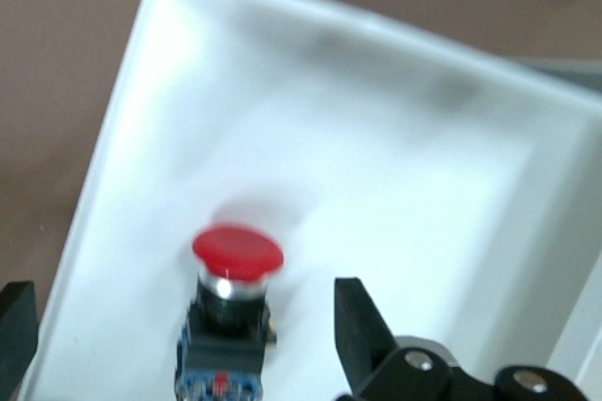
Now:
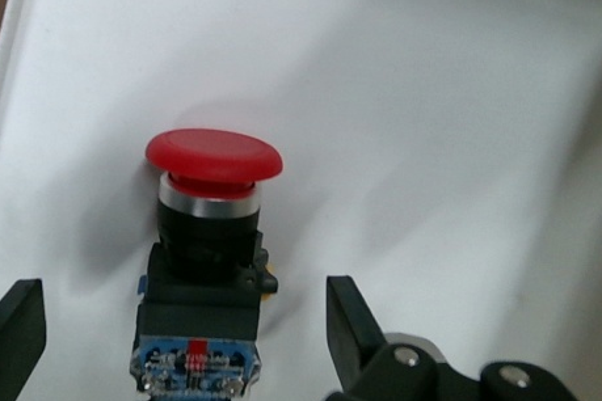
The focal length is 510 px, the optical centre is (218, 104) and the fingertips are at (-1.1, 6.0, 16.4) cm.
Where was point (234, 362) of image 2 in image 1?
[245, 387]
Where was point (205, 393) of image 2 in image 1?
out of view
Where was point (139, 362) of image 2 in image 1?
[181, 386]
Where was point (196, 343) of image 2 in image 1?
[220, 375]
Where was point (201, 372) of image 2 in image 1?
[222, 394]
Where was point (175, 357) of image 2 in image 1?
[205, 383]
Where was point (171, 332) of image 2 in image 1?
[203, 366]
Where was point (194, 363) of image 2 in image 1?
[218, 387]
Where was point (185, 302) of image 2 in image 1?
[214, 347]
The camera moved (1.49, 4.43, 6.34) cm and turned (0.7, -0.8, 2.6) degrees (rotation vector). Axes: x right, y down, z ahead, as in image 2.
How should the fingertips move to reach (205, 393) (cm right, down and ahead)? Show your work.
Match in image 1: out of view, so can't triangulate
Depth by eye ~ 17.2 cm
Right of the camera ~ -0.4 cm
Down from the camera ~ 9.9 cm
Offset = (right, down, depth) - fingertips = (-0.4, 9.9, 17.2) - (-1.1, 6.0, 16.4) = (0.7, 3.9, 0.8) cm
Is that point where the fingertips would close? no
